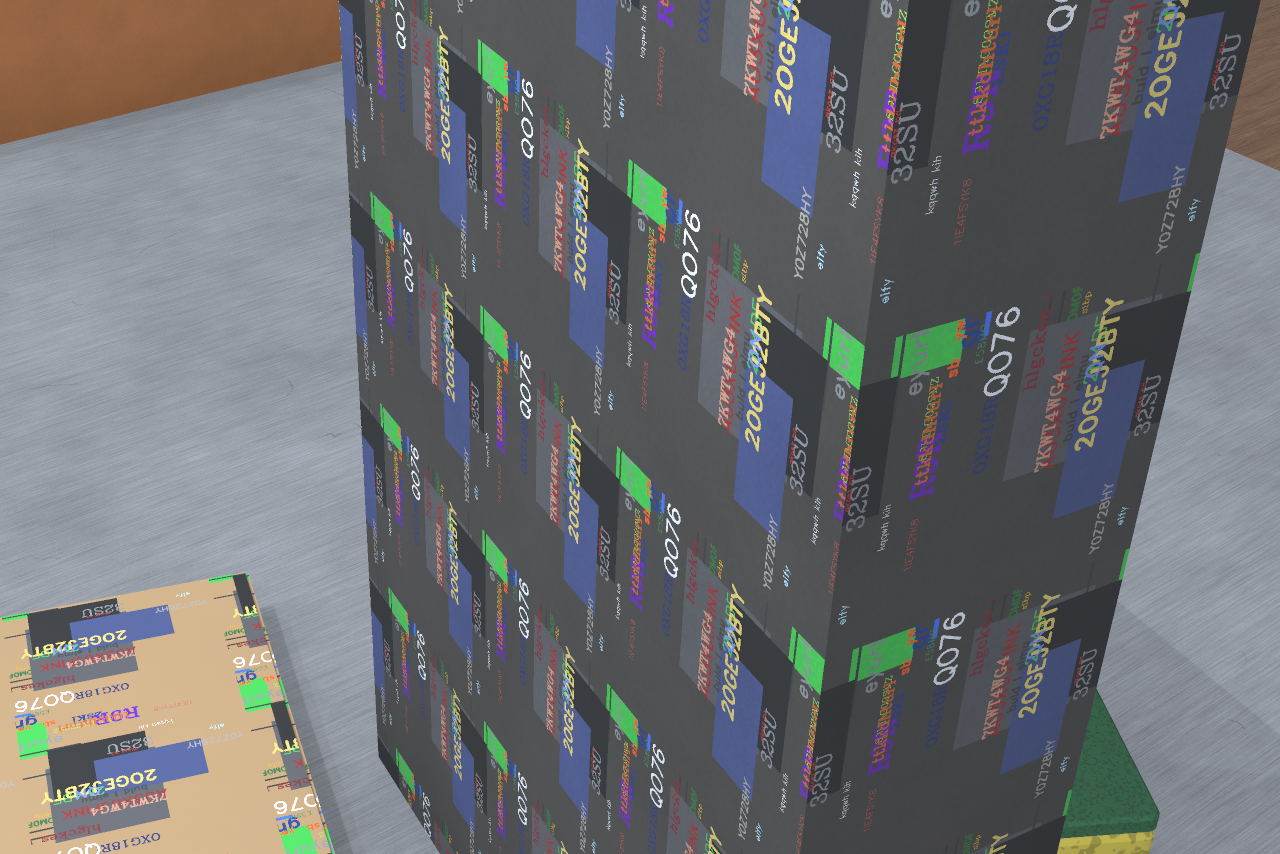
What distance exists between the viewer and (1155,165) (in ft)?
0.834

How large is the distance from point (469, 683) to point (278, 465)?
0.222m

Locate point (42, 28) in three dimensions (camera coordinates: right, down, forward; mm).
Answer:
(-265, -177, 808)

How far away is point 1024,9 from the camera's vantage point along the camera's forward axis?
227 mm

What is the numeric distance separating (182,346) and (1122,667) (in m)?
0.359

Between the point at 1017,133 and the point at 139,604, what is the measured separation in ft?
1.195

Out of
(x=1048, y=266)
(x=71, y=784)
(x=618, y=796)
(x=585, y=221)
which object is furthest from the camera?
(x=71, y=784)

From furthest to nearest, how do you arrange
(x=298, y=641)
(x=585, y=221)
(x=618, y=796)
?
(x=298, y=641) → (x=618, y=796) → (x=585, y=221)

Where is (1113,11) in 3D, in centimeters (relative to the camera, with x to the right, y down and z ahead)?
(6.1, -5.4, 23.5)

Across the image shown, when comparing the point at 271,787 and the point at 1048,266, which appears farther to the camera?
the point at 271,787

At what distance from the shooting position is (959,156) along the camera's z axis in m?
0.234

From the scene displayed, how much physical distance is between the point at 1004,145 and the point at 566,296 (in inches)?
4.13

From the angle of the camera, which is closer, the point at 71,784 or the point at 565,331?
the point at 565,331

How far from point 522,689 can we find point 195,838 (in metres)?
0.118

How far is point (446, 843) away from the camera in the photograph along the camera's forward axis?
469 mm

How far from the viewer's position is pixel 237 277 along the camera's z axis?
2.391ft

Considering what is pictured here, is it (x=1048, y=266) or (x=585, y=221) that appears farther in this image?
(x=585, y=221)

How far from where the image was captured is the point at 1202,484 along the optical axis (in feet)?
2.083

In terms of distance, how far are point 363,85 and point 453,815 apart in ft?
0.609

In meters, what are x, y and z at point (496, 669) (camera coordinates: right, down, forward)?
(-0.032, 0.054, 0.403)

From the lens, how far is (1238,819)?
50.0 cm

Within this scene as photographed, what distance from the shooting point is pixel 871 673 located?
0.281 metres

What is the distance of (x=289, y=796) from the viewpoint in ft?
1.541
